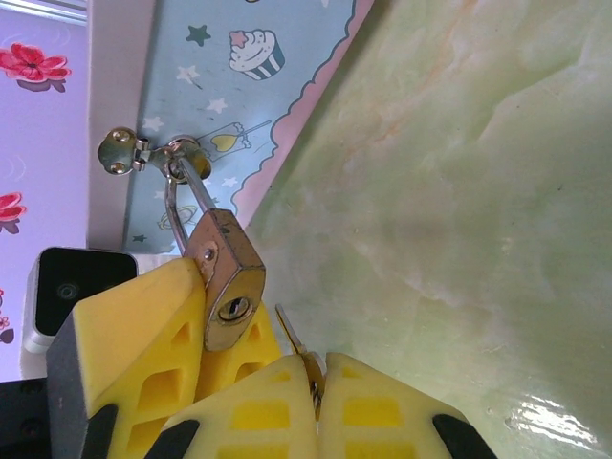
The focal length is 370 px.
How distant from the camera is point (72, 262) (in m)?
0.165

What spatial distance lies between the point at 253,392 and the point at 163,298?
0.036m

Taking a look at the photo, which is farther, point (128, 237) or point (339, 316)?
point (128, 237)

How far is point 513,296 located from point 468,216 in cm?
2.4

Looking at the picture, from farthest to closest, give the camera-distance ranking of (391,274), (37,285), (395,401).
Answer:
(37,285) > (391,274) > (395,401)

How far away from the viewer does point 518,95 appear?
0.295ft

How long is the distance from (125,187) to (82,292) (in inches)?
2.08

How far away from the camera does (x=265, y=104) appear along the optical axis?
14.0 cm

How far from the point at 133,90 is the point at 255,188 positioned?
0.240 feet

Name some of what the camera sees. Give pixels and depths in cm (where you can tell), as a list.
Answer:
- brass padlock (226, 277): 8.9 cm
- slim key (295, 337)

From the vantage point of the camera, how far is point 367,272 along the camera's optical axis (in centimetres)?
14.0

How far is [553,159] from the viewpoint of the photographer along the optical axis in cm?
8.4

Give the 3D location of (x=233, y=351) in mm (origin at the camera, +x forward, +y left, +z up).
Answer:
(103, 21, -33)

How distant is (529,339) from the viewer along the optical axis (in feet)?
0.297

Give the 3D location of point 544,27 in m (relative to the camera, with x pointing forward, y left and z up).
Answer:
(0.084, -0.054, 0.046)

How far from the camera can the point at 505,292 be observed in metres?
0.095

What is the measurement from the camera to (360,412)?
0.072m

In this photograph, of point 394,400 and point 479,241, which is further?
point 479,241
